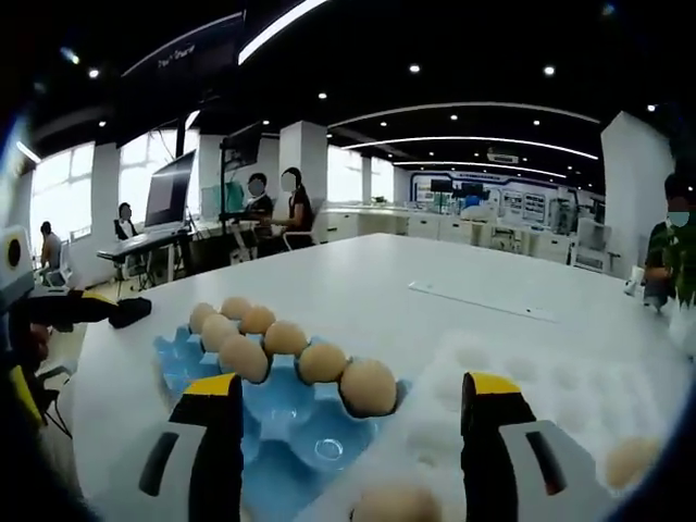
[request] the depth at the spot at pixel 432,308?
A. 0.19 m B. 0.35 m
[reply] B.
[request] Which of the spot at pixel 328,127 and the spot at pixel 352,165 is the camera farther from?
A. the spot at pixel 328,127 B. the spot at pixel 352,165
[reply] B.
[request] which is nearer, the spot at pixel 375,120 or the spot at pixel 223,208
A. the spot at pixel 375,120 B. the spot at pixel 223,208
[reply] B.
[request] How far back from the lens is the spot at pixel 283,289?
A. 0.28 m B. 0.43 m
[reply] B.
